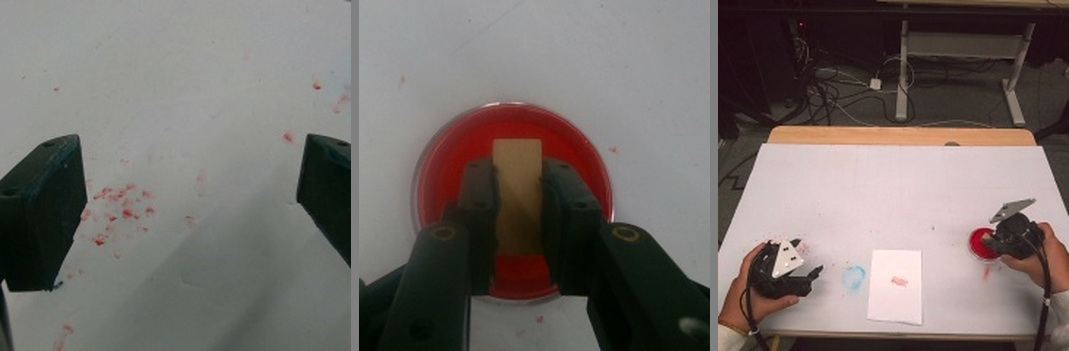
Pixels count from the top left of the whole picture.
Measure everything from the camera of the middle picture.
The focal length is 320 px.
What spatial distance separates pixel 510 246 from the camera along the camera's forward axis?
9.7 centimetres

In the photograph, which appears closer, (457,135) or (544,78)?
(457,135)

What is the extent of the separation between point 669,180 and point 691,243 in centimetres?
2.9

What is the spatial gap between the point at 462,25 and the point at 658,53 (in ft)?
0.33

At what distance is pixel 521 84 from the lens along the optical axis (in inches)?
5.88

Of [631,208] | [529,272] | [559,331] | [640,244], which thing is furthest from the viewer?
[631,208]

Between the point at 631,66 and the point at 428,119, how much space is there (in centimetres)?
10.4

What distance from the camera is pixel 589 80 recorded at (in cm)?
15.9

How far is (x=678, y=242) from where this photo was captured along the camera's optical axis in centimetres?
15.1

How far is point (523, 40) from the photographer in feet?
0.51

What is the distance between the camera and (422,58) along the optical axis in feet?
0.46

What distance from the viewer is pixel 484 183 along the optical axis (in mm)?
89

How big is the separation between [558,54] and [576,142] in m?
0.05

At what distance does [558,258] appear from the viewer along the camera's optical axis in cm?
8.3

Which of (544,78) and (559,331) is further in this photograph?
(544,78)

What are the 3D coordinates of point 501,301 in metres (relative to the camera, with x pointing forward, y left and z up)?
(0.125, 0.013, -0.050)

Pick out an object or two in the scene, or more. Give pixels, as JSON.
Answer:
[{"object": "small tan wooden block", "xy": [517, 192]}]

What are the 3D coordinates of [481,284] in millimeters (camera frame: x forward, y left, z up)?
(79, 14, -28)
